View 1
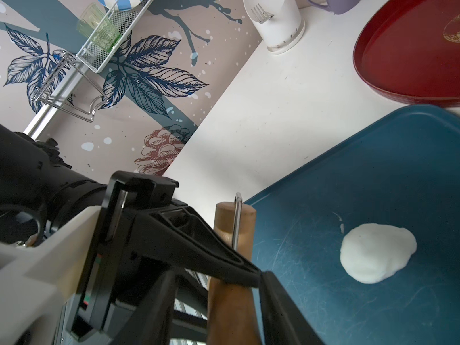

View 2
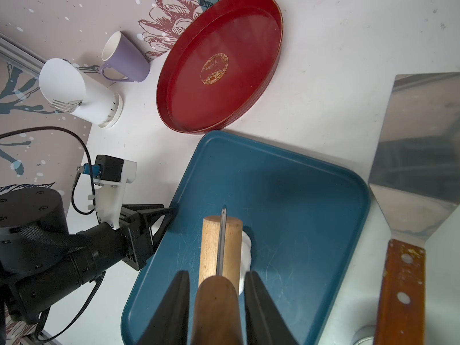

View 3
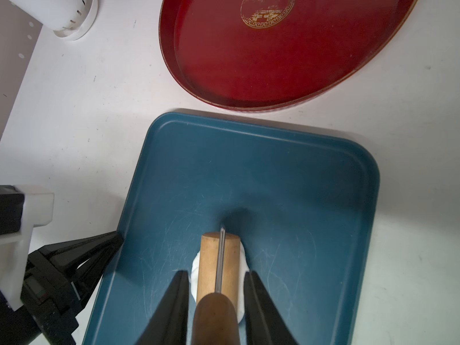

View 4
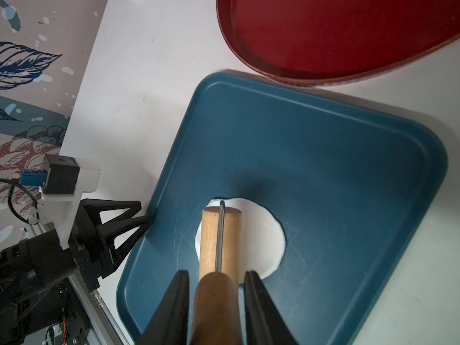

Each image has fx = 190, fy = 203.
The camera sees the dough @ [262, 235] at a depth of 8.6 inches.
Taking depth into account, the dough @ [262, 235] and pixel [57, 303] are 17.8 inches apart.
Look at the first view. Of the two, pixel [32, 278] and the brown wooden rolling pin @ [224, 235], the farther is the brown wooden rolling pin @ [224, 235].
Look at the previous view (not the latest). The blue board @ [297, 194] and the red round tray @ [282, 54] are 6.1 inches apart.
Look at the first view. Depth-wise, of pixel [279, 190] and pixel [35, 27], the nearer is pixel [279, 190].
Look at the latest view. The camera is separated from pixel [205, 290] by 3.1 inches.
